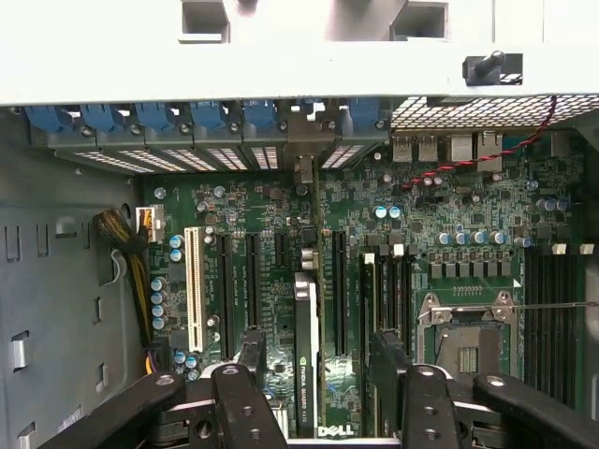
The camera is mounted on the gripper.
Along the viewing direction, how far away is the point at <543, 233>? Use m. Maybe 0.268 m.
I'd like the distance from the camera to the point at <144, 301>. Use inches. Roughly 9.9 in from the viewpoint.
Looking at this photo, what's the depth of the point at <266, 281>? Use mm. It's roughly 265 mm from the lens.
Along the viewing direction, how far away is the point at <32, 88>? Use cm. Around 11.0 cm.
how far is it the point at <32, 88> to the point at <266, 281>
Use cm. roughly 18.4 cm
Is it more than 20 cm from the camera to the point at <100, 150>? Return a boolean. false
